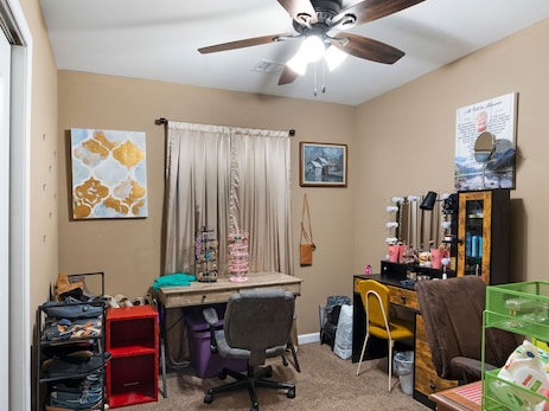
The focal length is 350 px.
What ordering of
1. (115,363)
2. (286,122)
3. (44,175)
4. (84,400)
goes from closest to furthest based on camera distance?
(84,400) < (44,175) < (115,363) < (286,122)

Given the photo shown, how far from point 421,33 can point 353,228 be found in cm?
215

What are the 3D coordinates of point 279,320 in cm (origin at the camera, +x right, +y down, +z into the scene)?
(2, 83, 248)

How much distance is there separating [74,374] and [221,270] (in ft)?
5.99

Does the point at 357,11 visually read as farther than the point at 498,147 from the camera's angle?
No

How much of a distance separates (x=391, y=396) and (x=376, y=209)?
1865mm

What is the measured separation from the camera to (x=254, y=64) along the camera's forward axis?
2.99 meters

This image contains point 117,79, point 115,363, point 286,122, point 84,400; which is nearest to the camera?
point 84,400

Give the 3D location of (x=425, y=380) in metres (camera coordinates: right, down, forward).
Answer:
(1.09, 1.30, 2.62)

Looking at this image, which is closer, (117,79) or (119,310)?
(119,310)

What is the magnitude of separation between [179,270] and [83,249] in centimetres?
87

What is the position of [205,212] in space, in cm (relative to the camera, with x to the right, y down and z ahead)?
(-68, 7, 333)

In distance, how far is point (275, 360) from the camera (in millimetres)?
3324

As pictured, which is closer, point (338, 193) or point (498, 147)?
point (498, 147)

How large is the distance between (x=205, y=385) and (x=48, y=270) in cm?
156

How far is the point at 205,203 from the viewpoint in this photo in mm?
3334

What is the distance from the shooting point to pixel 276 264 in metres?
3.66

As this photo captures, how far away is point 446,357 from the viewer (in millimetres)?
1692

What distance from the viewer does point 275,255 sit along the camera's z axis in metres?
3.66

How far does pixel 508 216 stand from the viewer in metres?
2.57

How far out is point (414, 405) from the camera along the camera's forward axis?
2602mm

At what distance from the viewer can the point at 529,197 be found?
2582 millimetres

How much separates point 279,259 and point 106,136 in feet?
6.79
